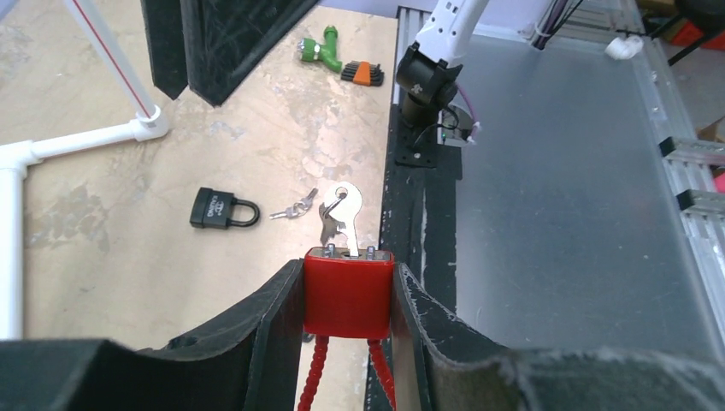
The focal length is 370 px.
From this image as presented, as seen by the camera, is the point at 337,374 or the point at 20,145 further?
the point at 20,145

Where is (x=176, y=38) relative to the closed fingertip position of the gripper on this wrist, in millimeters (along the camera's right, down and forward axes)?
(-85, -107, 28)

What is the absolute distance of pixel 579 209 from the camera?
0.598 m

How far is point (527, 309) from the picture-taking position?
0.511 m

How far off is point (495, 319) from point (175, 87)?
0.467 m

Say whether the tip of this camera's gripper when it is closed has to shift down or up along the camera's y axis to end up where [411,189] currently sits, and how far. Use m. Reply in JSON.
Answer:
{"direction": "up", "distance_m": 0.054}

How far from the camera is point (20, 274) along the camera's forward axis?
1.470 ft

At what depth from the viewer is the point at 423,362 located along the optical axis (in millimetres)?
63

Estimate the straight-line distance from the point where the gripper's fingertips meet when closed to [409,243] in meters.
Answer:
0.396

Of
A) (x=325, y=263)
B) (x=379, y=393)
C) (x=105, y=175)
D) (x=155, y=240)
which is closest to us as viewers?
(x=325, y=263)

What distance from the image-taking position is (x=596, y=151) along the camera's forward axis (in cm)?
66.1

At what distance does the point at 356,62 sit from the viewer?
2.251ft

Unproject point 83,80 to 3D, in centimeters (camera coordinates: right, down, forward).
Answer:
(-47.7, -21.3, 60.8)

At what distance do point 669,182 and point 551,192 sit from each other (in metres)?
0.236

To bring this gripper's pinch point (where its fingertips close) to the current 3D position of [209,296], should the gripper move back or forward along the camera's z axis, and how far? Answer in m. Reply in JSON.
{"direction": "forward", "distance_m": 0.328}

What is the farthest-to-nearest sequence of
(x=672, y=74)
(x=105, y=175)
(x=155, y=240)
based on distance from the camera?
(x=672, y=74)
(x=105, y=175)
(x=155, y=240)

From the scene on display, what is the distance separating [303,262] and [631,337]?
0.567 metres

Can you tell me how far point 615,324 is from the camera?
1.691 ft

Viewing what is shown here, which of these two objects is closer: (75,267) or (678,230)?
(75,267)

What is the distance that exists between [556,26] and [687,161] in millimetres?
357

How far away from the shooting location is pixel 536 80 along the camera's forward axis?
727 mm

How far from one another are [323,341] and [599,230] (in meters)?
0.590

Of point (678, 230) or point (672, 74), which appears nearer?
point (678, 230)

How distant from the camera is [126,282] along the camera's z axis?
1.546ft

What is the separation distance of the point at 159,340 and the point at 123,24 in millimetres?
588

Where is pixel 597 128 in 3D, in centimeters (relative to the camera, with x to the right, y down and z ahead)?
(43.2, -15.2, 68.8)

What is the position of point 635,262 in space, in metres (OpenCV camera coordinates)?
(0.416, 0.084, 0.566)
